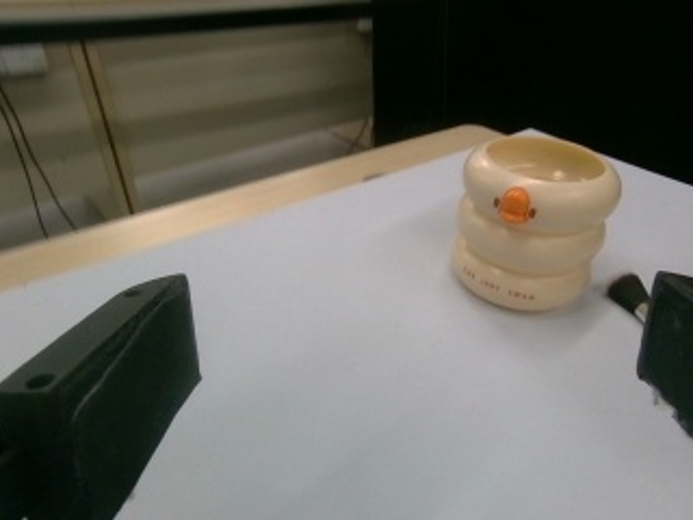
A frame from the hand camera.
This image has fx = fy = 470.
> What's the grasp width for the cup at (540,222)? Reply in plain English.
I'd put it at 0.096 meters.
